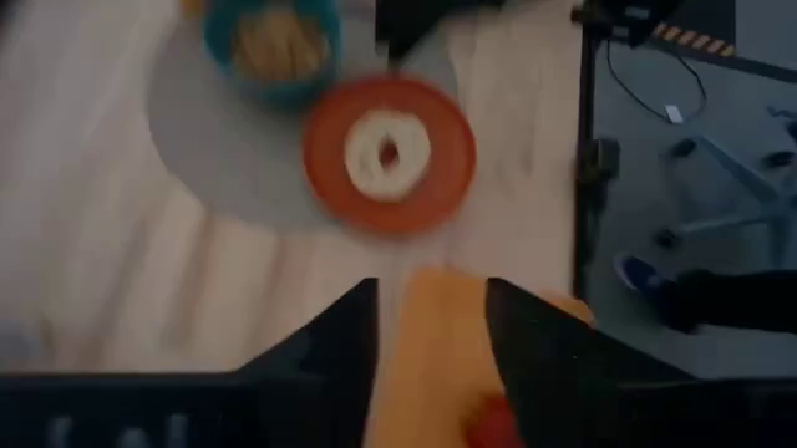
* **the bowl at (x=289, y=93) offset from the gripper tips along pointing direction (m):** 0.36
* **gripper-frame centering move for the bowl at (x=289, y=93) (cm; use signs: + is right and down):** [-13, -4]
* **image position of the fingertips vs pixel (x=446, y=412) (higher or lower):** higher
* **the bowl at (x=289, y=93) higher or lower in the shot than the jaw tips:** higher
